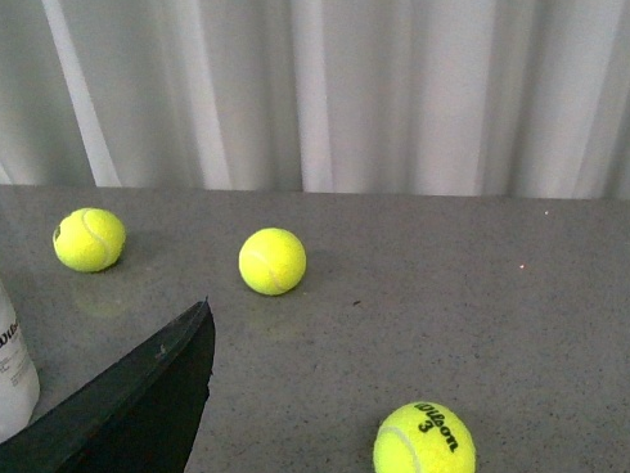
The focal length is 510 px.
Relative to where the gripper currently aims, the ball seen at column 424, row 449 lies two centimetres right and twenty-one centimetres down.
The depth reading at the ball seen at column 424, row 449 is thirty-one centimetres.
